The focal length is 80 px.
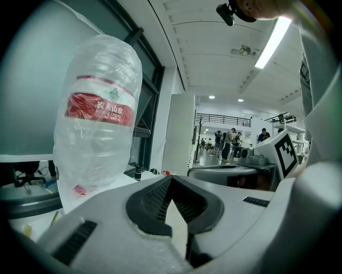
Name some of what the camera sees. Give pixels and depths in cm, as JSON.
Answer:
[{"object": "bottle", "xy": [99, 134], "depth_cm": 14.3}]

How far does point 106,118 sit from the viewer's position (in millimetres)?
153

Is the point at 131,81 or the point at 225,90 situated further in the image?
the point at 225,90

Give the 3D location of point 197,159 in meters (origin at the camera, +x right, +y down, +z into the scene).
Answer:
(1.019, 0.910, 2.977)

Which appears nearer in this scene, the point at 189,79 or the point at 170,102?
the point at 170,102

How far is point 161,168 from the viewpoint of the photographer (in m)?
1.347

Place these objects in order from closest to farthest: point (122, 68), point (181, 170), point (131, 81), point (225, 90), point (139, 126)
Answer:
point (122, 68) → point (131, 81) → point (181, 170) → point (139, 126) → point (225, 90)

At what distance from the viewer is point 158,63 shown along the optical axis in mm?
1334

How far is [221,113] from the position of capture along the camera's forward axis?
6.234 metres

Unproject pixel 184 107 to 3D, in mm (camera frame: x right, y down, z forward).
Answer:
(233, -465, 1292)

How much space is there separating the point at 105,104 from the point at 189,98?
134.1 cm

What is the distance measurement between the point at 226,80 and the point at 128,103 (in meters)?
2.798

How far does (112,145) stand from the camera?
0.587 ft

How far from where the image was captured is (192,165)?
234.6cm

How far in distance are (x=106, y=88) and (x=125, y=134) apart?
131mm

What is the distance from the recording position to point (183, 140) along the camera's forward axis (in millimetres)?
1269

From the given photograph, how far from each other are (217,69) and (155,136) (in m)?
2.229

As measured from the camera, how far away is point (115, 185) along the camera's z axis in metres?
0.227
